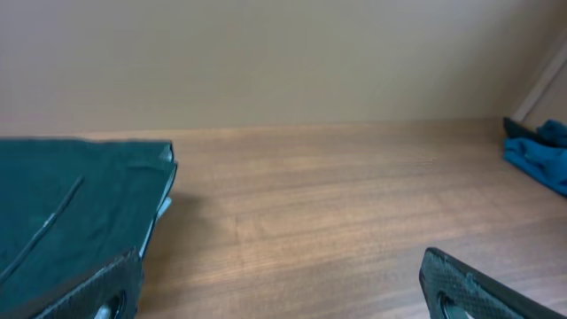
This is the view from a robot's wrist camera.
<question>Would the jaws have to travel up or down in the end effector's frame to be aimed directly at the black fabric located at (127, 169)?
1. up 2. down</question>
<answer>2</answer>
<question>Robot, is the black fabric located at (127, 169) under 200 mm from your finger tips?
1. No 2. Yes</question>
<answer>1</answer>
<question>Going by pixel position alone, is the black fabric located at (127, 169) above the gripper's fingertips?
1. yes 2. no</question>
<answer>1</answer>
